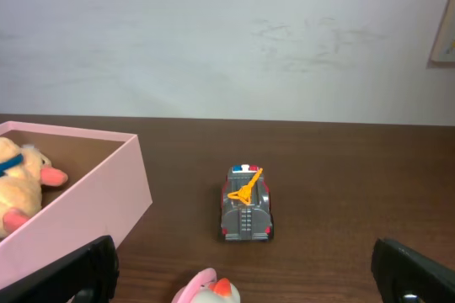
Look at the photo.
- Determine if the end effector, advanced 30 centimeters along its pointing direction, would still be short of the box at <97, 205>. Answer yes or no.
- No
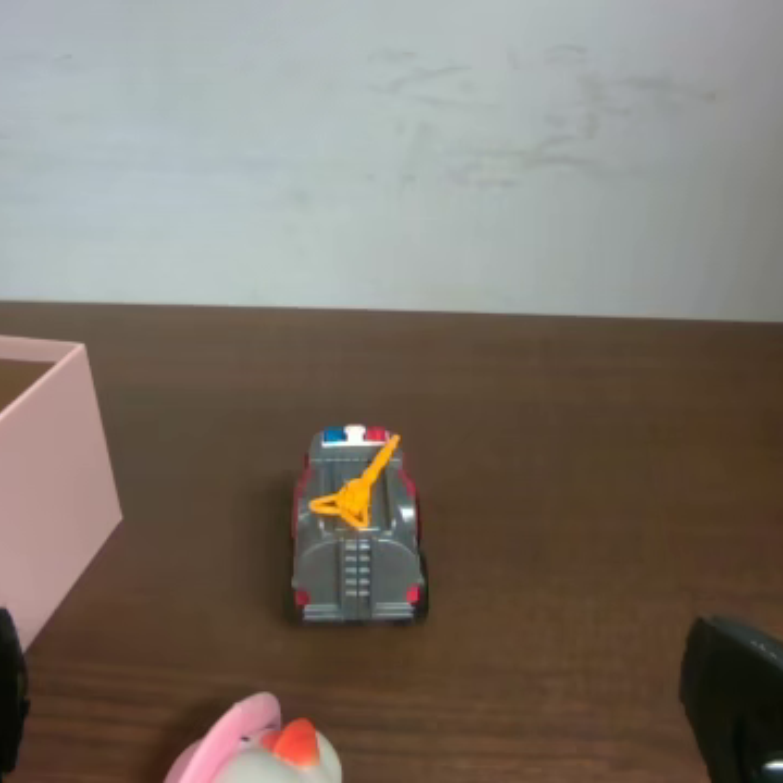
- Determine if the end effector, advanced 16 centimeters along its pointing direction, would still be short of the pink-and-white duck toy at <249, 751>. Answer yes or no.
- No
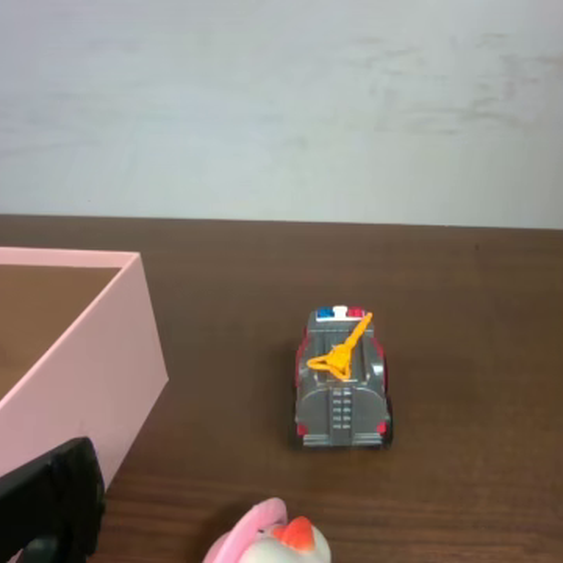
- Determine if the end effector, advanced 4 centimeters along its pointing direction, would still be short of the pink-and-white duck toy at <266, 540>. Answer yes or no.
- Yes
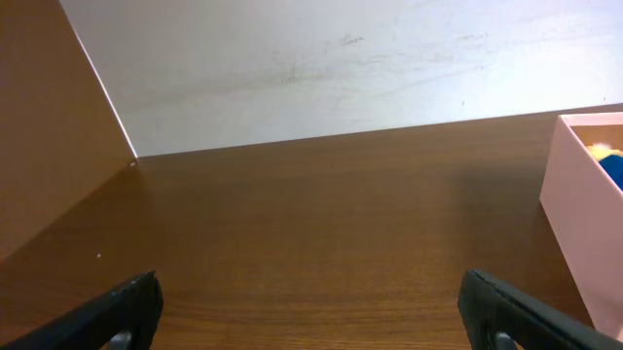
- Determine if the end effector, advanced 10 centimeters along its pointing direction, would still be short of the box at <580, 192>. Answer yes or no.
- Yes
